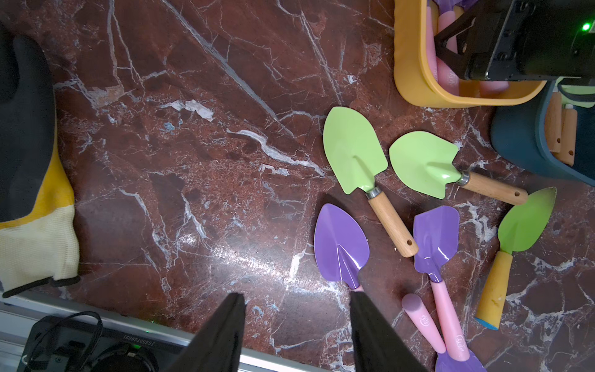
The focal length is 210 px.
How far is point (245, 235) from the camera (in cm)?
25.2
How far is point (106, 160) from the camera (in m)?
0.22
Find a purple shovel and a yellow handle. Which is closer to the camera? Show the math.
Purple shovel: at (341, 244), depth ≈ 26.3 cm
Yellow handle: at (495, 286), depth ≈ 29.2 cm
Compare the depths: 26.3 < 29.2
Closer to the camera: purple shovel
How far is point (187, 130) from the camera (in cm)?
23.2
